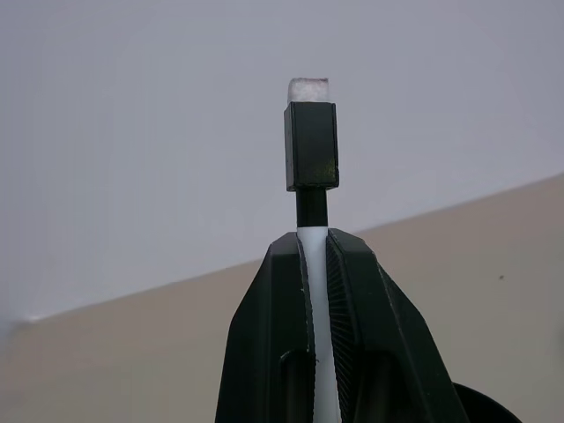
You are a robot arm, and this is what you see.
farther of the spot at pixel x=367, y=293 and the white marker at x=311, y=159	the white marker at x=311, y=159
depth to the spot at pixel x=392, y=318	6.2 centimetres
viewer distance to the spot at pixel x=333, y=247	8.4 centimetres
the white marker at x=311, y=159 / the spot at pixel x=319, y=387 distance	5.8 centimetres
the spot at pixel x=332, y=306 depth from viewpoint	7.9 centimetres
camera-to-spot at pixel x=319, y=129 distance	9.9 centimetres
the spot at pixel x=367, y=293 / the spot at pixel x=392, y=318 distance	0.6 centimetres
the spot at pixel x=333, y=247 ↔ the spot at pixel x=325, y=243 distance	1.1 centimetres
